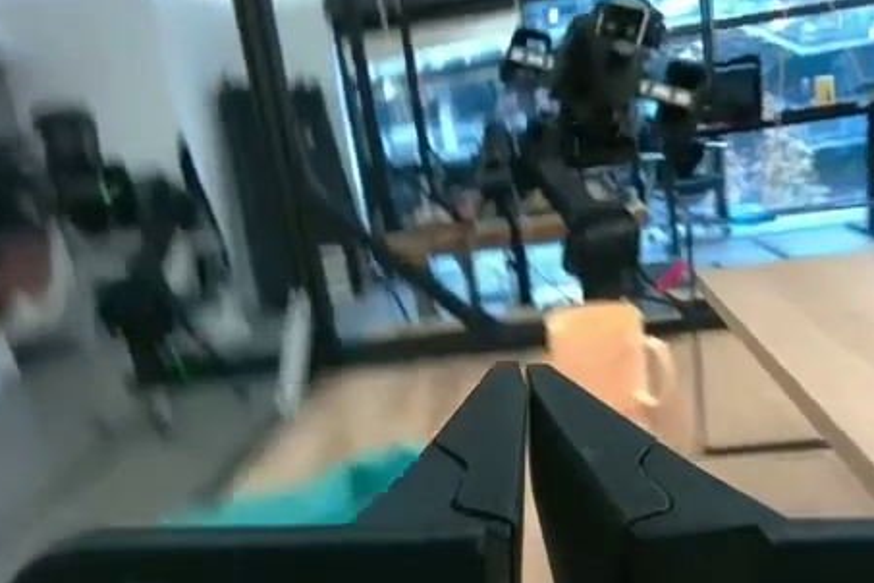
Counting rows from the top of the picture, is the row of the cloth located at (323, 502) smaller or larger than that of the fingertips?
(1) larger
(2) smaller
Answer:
(1)
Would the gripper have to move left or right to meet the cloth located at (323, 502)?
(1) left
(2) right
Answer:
(1)
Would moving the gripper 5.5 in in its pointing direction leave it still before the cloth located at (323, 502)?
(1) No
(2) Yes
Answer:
(2)
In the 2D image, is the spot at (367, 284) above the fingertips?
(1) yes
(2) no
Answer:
(1)
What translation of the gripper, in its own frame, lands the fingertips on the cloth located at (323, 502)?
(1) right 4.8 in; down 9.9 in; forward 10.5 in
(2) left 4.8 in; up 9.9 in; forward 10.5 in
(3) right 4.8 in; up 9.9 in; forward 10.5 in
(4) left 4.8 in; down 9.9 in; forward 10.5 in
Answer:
(4)
